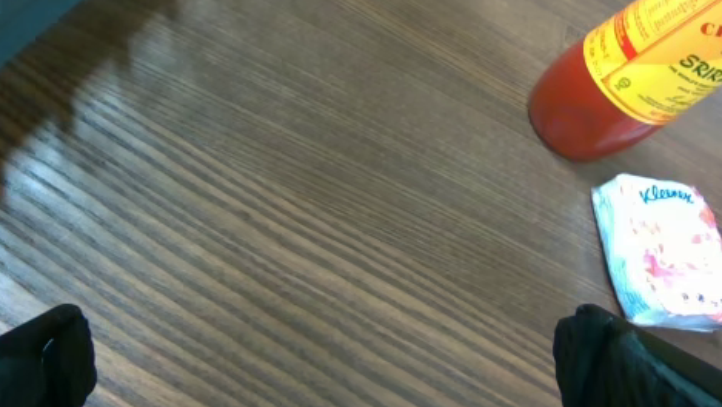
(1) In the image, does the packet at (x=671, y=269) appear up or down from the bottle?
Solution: down
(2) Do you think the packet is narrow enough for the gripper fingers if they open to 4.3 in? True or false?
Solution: true
